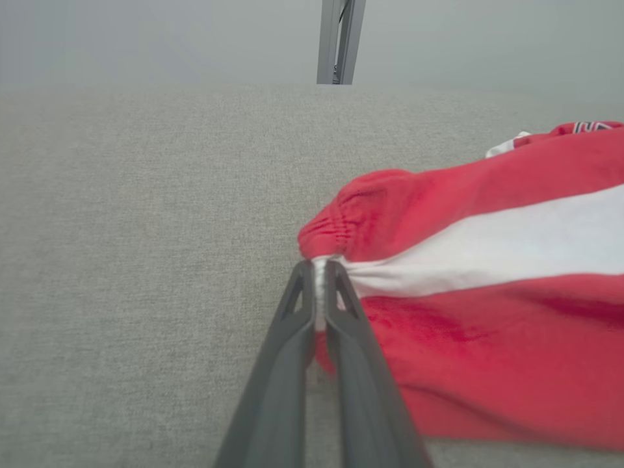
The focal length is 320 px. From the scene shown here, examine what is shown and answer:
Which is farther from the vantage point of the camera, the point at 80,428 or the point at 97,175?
the point at 97,175

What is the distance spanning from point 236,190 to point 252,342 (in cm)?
10.2

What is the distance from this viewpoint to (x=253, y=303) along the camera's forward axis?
0.493ft

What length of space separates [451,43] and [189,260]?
650 millimetres

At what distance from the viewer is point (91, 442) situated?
0.112 m

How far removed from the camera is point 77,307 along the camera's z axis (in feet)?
0.480

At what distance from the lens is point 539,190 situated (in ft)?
0.452

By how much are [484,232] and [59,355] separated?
0.185 meters

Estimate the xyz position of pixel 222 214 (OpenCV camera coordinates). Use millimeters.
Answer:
(-52, -11, 188)

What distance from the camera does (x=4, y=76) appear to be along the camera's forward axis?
1.770 ft

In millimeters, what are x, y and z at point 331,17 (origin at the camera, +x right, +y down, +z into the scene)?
(33, -368, 549)

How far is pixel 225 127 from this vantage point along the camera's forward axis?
0.260 metres

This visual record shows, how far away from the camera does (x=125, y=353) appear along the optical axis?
0.134 metres

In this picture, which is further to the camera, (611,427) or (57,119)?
(57,119)

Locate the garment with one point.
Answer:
(528, 293)

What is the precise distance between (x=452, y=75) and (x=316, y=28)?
0.287m

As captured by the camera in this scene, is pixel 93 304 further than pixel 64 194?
No

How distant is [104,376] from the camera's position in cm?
12.7
